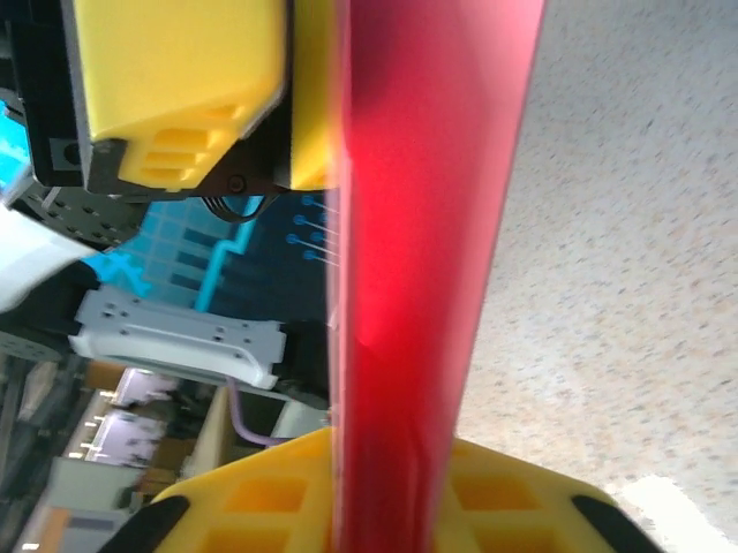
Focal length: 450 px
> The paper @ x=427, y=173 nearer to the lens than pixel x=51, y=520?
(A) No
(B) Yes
(B) Yes
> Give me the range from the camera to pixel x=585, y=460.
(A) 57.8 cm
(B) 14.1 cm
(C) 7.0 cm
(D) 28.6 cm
(D) 28.6 cm
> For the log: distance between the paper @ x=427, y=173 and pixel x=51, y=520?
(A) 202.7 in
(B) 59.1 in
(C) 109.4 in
(A) 202.7 in
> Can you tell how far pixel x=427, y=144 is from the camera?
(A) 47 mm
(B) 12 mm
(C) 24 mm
(A) 47 mm
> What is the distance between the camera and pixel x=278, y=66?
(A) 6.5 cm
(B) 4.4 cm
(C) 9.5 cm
(A) 6.5 cm
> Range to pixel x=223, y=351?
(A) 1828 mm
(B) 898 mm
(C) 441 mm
(C) 441 mm
